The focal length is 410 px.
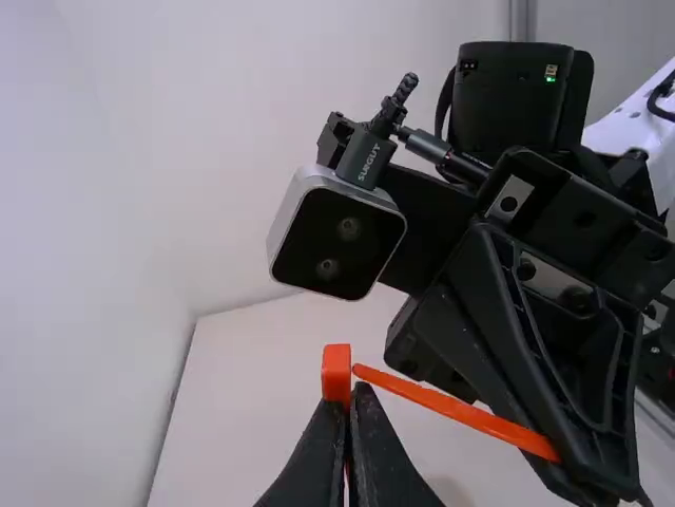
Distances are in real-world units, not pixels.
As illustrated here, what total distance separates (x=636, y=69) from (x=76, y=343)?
44.31 inches

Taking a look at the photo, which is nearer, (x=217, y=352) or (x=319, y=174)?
(x=319, y=174)

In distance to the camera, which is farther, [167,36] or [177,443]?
[167,36]

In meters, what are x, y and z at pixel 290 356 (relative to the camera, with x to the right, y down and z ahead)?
(-0.106, 0.186, 0.775)

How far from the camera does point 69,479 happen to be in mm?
452

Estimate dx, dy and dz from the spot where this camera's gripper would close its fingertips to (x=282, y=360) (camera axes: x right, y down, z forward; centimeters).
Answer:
(-12.1, 15.8, 67.5)

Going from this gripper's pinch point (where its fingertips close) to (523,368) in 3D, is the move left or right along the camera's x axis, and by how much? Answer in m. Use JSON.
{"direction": "right", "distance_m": 0.044}

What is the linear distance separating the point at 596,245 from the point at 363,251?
3.28 inches

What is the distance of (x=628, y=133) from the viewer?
0.262 metres

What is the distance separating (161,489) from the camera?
0.570 meters

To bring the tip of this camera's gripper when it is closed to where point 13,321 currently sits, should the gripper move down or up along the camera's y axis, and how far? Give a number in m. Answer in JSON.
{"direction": "down", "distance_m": 0.034}

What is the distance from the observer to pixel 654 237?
135 millimetres

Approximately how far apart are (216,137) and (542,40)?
0.665 meters

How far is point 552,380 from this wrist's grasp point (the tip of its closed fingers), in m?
0.051

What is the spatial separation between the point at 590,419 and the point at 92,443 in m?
0.586

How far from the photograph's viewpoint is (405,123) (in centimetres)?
84.0

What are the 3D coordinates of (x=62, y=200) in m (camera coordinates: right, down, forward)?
(-0.400, -0.081, 0.575)

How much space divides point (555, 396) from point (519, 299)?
31 millimetres

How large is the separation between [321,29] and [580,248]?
73.5cm

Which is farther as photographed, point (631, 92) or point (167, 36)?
point (631, 92)

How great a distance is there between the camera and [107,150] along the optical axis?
0.746 meters

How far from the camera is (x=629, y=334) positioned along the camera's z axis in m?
0.128

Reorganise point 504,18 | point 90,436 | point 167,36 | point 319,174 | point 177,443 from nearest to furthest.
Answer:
point 319,174
point 90,436
point 177,443
point 167,36
point 504,18

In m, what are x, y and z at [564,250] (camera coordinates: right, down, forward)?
(0.079, -0.002, 0.149)

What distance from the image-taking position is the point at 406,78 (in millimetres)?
138

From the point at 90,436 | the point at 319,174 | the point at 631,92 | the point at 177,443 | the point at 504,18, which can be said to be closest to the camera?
the point at 319,174

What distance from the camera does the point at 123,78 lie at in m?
0.730
